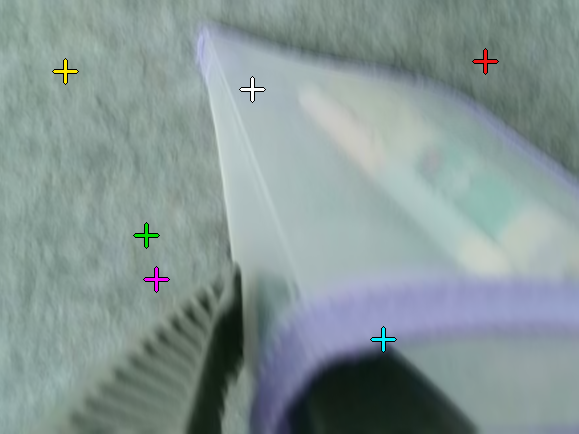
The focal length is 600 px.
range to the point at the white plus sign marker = 23 cm.
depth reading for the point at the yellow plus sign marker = 27 cm.
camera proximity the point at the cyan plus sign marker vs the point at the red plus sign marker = The point at the cyan plus sign marker.
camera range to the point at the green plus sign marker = 28 cm.
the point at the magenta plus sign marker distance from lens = 28 cm.
